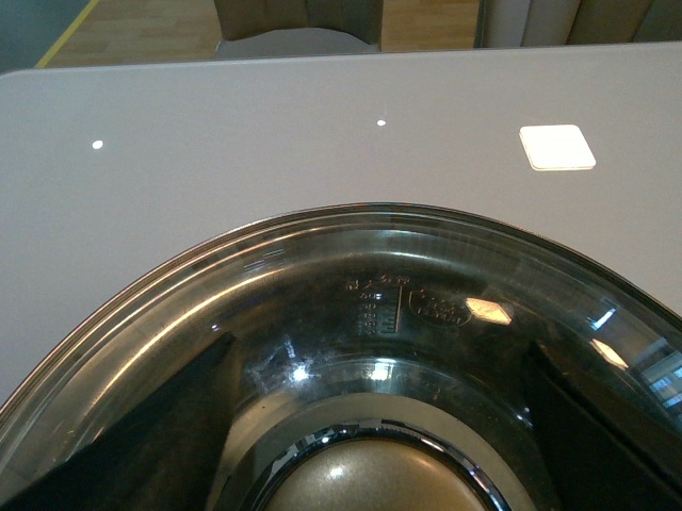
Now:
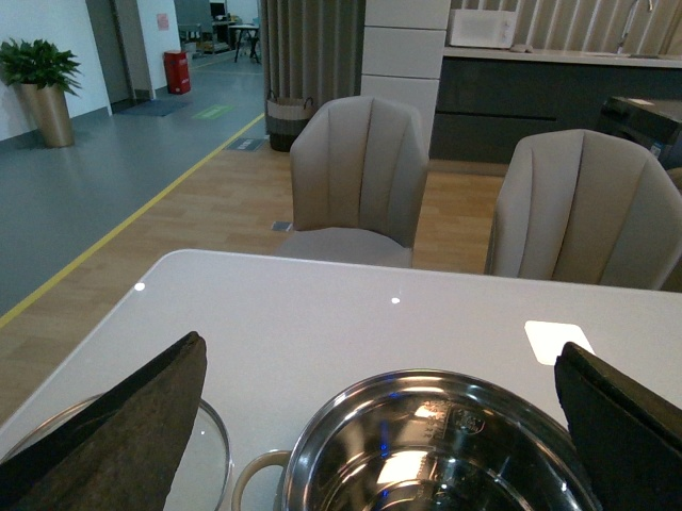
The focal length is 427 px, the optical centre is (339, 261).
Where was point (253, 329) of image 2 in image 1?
[111, 178]
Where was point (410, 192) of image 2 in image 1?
out of view
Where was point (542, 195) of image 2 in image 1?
out of view
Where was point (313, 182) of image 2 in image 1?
out of view
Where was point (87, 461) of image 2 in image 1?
on the gripper
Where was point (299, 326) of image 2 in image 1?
[183, 163]
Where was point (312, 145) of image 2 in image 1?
out of view
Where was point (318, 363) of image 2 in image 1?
[207, 218]
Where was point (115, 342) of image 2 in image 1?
out of view
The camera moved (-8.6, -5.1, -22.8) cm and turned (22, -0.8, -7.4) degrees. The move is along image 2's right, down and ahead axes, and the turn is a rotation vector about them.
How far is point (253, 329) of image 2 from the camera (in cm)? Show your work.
Same point in image 1: (111, 178)
Lens distortion: small
Without the rotation = (111, 178) rotated by (-22, 0.8, 7.4) degrees = (123, 315)
Disparity in x = 123 - 253 = -130 px
Pixels from centre = 123 - 339 = -216 px
Depth = (focal length * move right - pixels from centre * move ahead) / disparity = (427 * (-8.6) - (-216) * (-22.8)) / (-130) = (-3672.2 - 4924.8) / (-130) = -8597 / (-130) = 66.1 cm
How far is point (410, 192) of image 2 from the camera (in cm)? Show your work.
Same point in image 1: out of view, so can't triangulate
Depth by eye ≈ 140.9 cm
